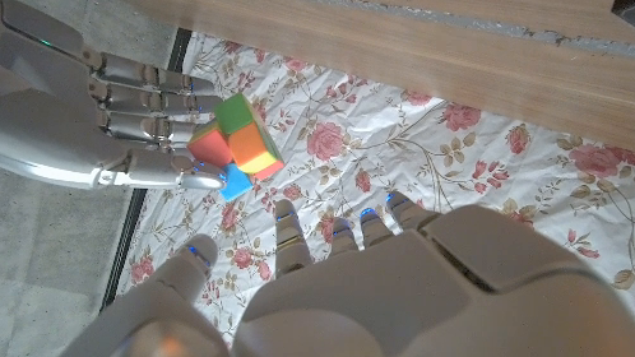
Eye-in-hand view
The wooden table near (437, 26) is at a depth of 30.0 cm.
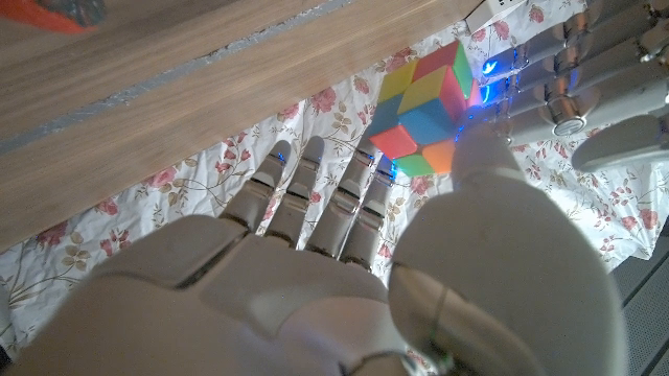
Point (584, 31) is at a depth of 15.2 cm.
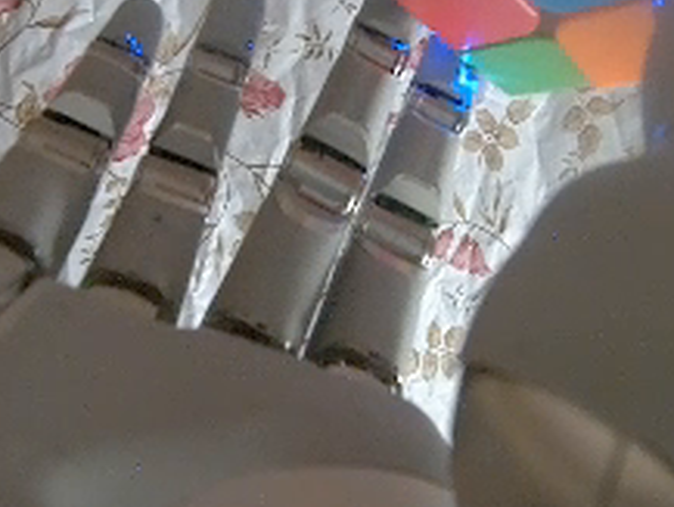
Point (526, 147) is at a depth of 57.1 cm.
